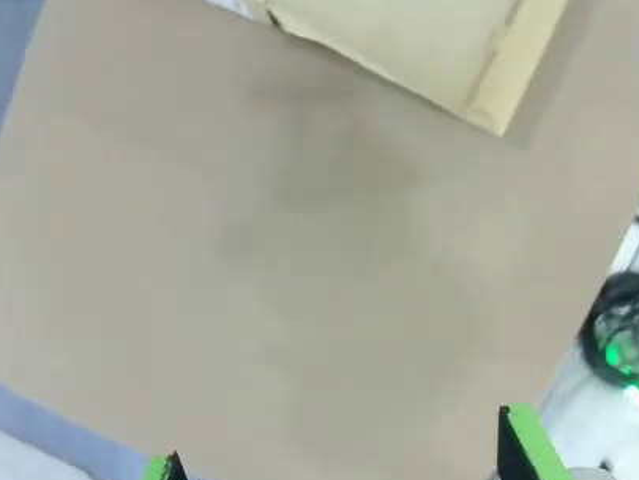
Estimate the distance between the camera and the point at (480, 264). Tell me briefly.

Somewhere near 0.520 m.

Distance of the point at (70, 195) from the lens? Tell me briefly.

Maybe 0.515 m.

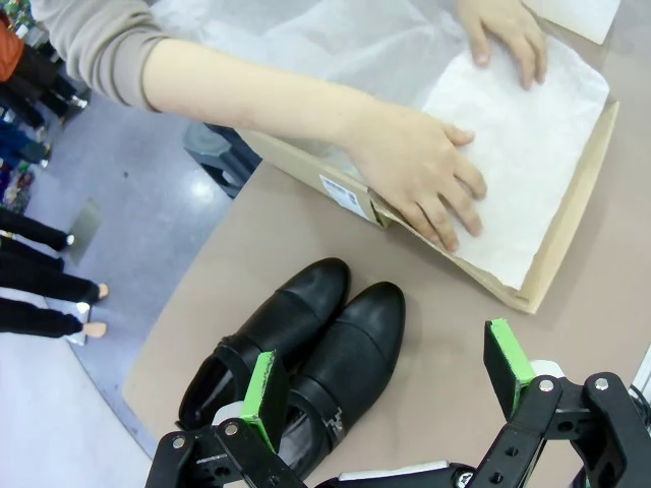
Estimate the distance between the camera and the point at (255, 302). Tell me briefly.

Somewhere near 0.488 m.

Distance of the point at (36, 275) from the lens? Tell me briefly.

Maybe 1.356 m.

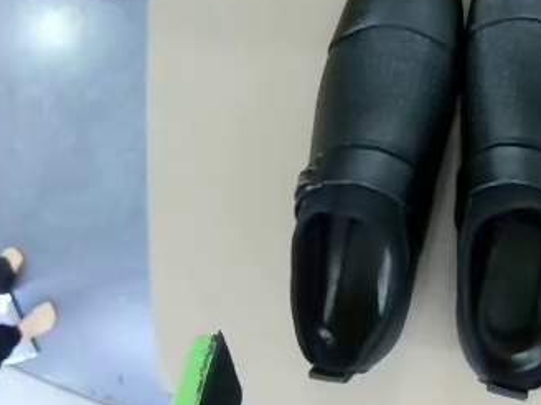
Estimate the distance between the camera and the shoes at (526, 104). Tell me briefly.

Somewhere near 0.294 m.

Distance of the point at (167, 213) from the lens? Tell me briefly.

Maybe 0.473 m.

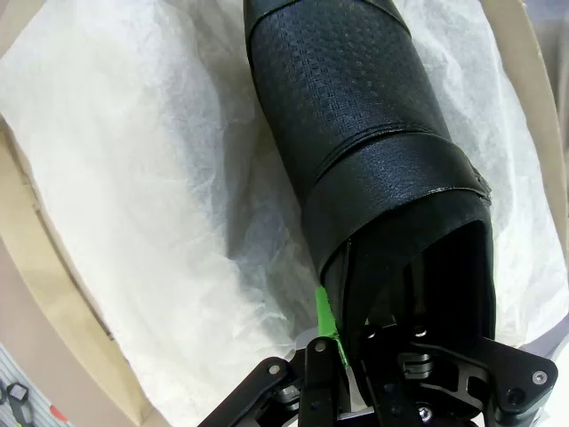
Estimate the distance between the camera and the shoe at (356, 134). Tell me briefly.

Somewhere near 0.098 m.

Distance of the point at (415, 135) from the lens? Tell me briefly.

Maybe 0.094 m.

